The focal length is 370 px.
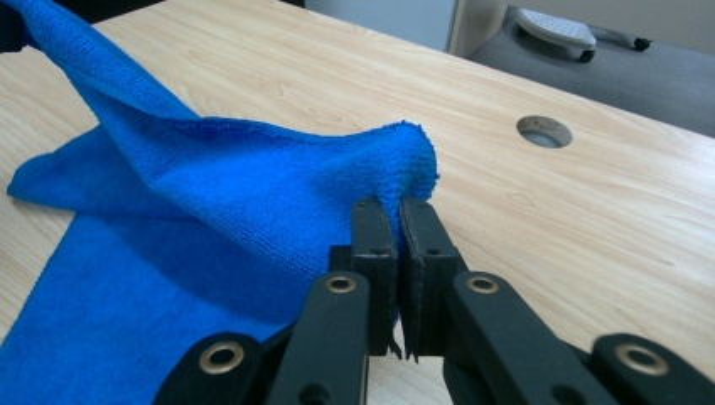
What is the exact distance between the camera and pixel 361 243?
0.08m

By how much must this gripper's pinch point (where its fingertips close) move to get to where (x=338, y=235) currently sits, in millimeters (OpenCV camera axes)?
(-15, 4, 4)

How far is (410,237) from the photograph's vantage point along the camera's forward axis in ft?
0.27

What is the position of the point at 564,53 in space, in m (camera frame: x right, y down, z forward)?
(0.955, -0.686, 1.677)

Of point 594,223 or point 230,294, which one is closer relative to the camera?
point 230,294

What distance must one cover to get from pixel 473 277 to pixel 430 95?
33.5 cm

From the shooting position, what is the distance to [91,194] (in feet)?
0.84

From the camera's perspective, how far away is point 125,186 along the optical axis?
25.4 cm

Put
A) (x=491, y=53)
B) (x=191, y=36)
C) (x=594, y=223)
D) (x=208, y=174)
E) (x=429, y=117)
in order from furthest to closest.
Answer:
(x=491, y=53), (x=191, y=36), (x=429, y=117), (x=594, y=223), (x=208, y=174)

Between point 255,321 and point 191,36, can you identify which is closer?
point 255,321

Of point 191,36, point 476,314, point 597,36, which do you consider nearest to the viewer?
point 476,314

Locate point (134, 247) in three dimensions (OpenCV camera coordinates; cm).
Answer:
(-14.7, 3.0, 24.1)

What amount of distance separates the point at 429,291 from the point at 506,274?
183 mm

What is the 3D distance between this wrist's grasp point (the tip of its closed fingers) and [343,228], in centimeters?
1.4

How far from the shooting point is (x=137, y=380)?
0.19 meters

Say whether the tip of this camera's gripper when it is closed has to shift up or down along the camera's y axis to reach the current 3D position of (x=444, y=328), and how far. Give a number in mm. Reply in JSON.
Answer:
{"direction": "down", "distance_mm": 19}

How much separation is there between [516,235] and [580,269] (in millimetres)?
44

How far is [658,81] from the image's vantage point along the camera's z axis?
1522 mm

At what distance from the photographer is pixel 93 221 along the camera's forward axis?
254mm

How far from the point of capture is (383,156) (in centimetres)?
11.1

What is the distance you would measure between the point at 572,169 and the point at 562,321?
145 mm

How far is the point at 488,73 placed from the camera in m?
0.41

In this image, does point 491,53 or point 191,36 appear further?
point 491,53

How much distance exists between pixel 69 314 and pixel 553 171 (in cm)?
35.2

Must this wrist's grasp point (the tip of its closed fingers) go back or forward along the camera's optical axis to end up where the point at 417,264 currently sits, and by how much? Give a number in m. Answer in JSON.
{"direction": "back", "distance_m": 0.040}

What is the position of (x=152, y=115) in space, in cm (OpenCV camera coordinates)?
(-9.8, -4.1, 17.4)

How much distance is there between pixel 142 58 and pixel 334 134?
0.27m
